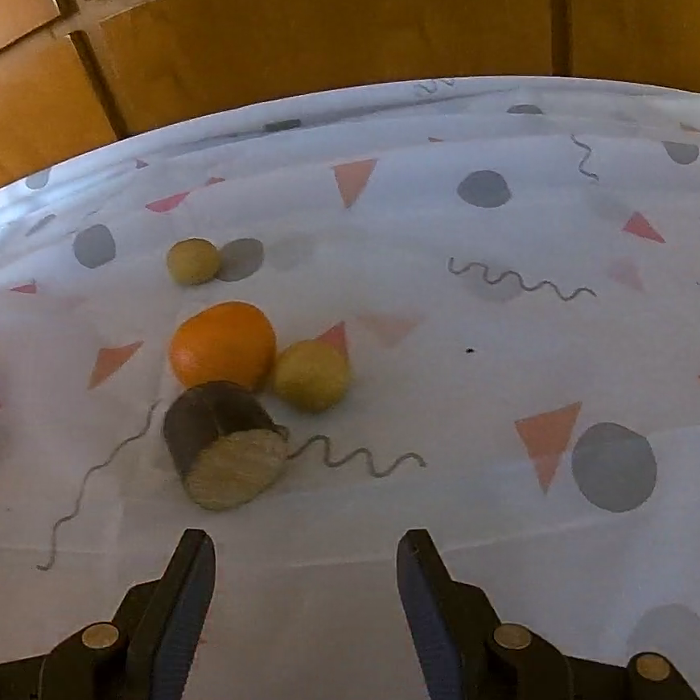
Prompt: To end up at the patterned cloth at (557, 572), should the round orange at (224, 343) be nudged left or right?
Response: right

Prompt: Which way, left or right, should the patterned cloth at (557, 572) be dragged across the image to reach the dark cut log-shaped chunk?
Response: left

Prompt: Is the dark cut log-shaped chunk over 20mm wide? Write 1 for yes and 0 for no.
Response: 1

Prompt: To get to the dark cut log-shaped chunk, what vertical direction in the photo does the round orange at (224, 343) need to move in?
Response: down

